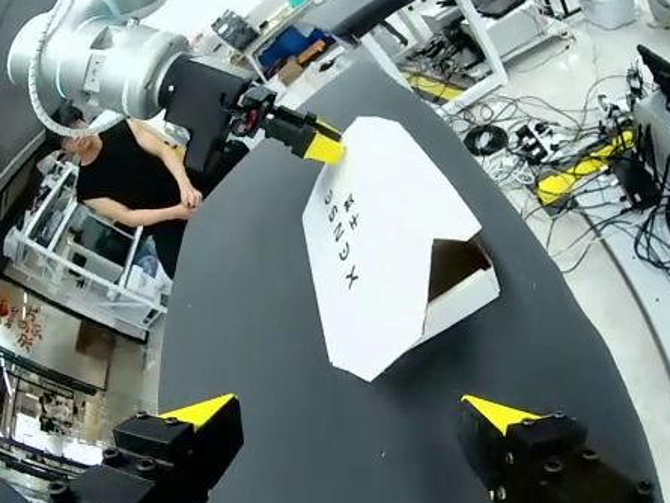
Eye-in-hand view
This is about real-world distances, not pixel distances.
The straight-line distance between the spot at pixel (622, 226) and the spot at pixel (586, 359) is 85.6 centimeters.
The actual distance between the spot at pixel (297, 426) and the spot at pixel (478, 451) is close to 24.5 centimeters.
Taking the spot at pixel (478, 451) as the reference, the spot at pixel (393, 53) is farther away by 201.0 centimeters.
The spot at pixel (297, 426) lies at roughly 28.4 centimeters from the camera.
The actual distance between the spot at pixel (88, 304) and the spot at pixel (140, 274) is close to 72.5 centimeters.
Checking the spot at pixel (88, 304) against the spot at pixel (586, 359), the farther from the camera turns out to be the spot at pixel (88, 304).
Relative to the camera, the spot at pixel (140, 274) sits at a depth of 279.4 centimeters.
